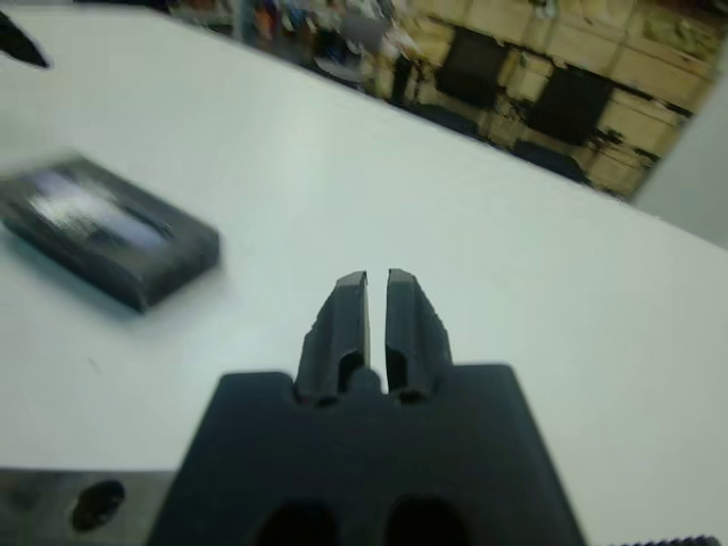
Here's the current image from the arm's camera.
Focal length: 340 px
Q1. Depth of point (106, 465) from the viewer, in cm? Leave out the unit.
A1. 13

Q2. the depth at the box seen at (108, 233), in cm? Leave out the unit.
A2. 19

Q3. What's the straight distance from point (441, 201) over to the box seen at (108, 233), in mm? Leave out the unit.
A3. 328

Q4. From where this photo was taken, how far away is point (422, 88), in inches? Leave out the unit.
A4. 96

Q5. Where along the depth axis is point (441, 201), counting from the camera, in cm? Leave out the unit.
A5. 41

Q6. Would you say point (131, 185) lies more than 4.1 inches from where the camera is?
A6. Yep.

